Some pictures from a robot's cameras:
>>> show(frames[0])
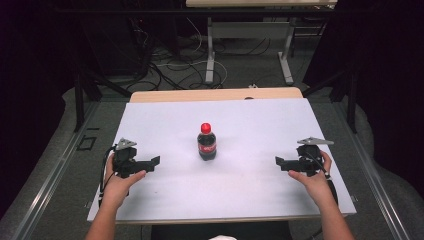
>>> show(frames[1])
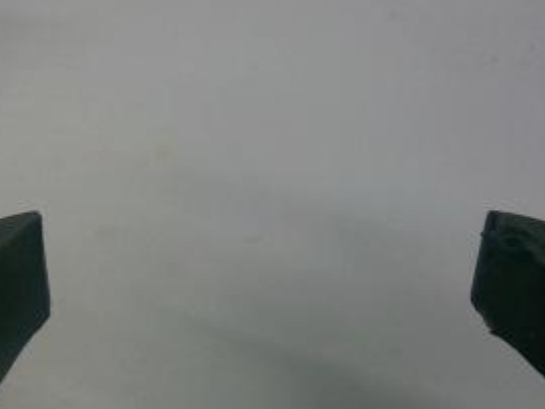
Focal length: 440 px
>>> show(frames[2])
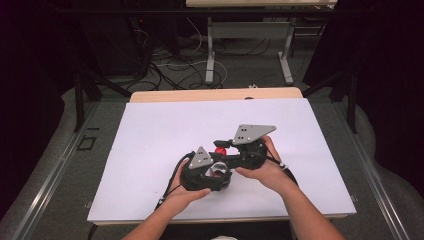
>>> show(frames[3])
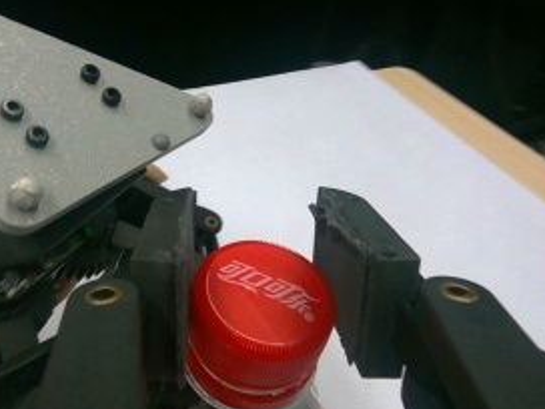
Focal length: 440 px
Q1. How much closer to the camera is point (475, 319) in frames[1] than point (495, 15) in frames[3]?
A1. 1.244 m

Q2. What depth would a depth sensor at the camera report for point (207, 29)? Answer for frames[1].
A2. 0.223 m

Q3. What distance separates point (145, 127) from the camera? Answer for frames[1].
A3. 0.193 m

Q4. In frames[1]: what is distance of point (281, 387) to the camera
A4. 0.140 m

